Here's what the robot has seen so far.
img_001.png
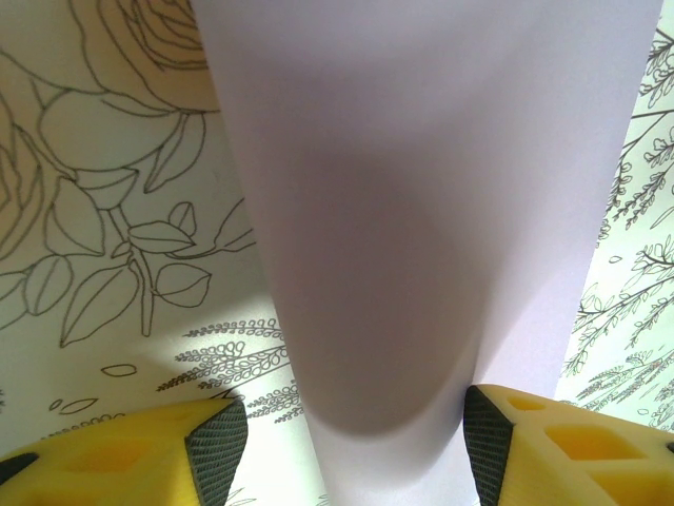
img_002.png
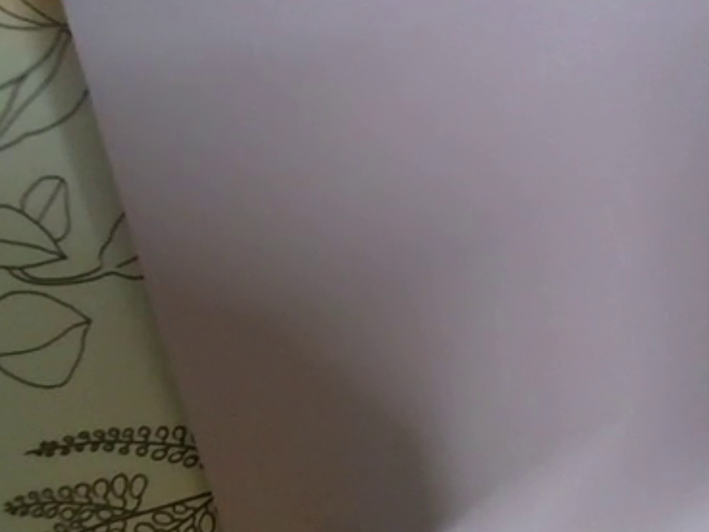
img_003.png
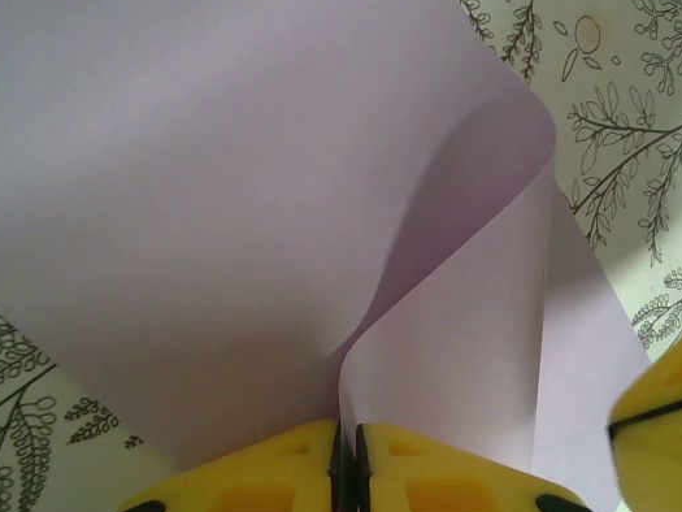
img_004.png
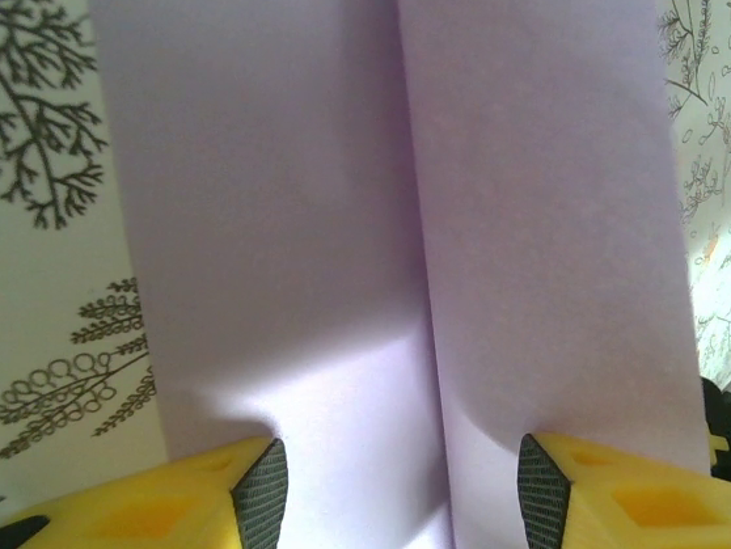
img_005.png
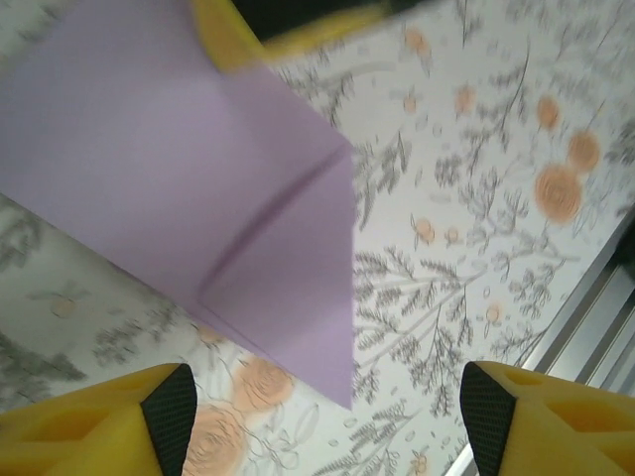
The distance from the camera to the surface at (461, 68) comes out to 24.3 centimetres.
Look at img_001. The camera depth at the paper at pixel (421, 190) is 7.5 centimetres.
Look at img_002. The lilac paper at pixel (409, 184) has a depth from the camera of 9.3 centimetres.
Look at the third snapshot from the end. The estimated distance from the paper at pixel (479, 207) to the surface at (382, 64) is 3.6 centimetres.
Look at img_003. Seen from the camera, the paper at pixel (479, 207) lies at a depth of 10.8 centimetres.
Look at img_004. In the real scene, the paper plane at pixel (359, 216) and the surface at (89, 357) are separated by 4.4 centimetres, point to point.
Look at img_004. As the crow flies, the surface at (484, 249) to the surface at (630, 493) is 4.3 centimetres.
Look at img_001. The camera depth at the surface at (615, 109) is 8.8 centimetres.
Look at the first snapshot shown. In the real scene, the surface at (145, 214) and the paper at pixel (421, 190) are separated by 4.7 centimetres, point to point.
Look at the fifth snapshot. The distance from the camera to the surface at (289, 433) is 19.3 centimetres.
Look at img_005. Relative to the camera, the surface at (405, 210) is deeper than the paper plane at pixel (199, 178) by 3.4 centimetres.
